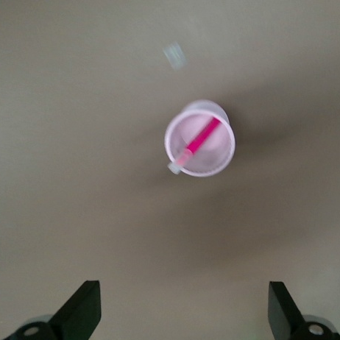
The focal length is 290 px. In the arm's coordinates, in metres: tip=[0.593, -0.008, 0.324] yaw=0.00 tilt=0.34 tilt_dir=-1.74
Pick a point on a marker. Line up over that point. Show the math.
Marker: pixel (200, 139)
Going straight down, the gripper lands at: (207, 141)
Gap right in the picture ~ -0.008 m
Gap up in the picture ~ 0.010 m
Picture right, in the arm's axes = (cos(yaw), sin(yaw)) = (cos(0.00), sin(0.00)) = (1.000, 0.000)
Picture up, in the arm's axes = (-sin(yaw), cos(yaw)) = (0.000, 1.000)
Move = gap right * picture right + gap up * picture up = -0.008 * (1.000, 0.000) + 0.010 * (0.000, 1.000) = (-0.008, 0.010) m
New position = tip + move = (0.593, -0.008) + (-0.008, 0.010) = (0.585, 0.002) m
Length of the move = sqrt((-0.008)**2 + 0.010**2) = 0.013 m
Lined up to begin with (within 0.02 m)? 0.013 < 0.02, so yes
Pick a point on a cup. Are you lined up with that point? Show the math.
Cup: pixel (218, 155)
Going straight down, the gripper lands at: (207, 141)
Gap right in the picture ~ 0.017 m
Gap up in the picture ~ -0.018 m
Picture right, in the arm's axes = (cos(yaw), sin(yaw)) = (cos(0.00), sin(0.00)) = (1.000, 0.000)
Picture up, in the arm's axes = (-sin(yaw), cos(yaw)) = (0.000, 1.000)
Move = gap right * picture right + gap up * picture up = 0.017 * (1.000, 0.000) + (-0.018) * (0.000, 1.000) = (0.017, -0.018) m
New position = tip + move = (0.593, -0.008) + (0.017, -0.018) = (0.610, -0.026) m
Length of the move = sqrt(0.017**2 + (-0.018)**2) = 0.025 m
Lined up (within 0.02 m)? 0.025 >= 0.02, so no
